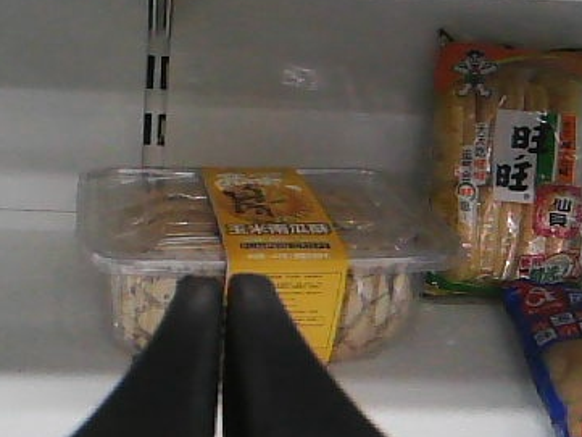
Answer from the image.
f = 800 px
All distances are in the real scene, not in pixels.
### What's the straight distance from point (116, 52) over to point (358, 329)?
0.291 m

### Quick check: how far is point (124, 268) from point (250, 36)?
0.251 m

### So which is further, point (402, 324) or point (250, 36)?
point (250, 36)

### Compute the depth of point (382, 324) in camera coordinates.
0.525 m

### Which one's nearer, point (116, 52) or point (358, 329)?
point (358, 329)

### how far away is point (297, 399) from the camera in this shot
0.085 m

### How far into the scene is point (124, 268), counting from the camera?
0.461 m

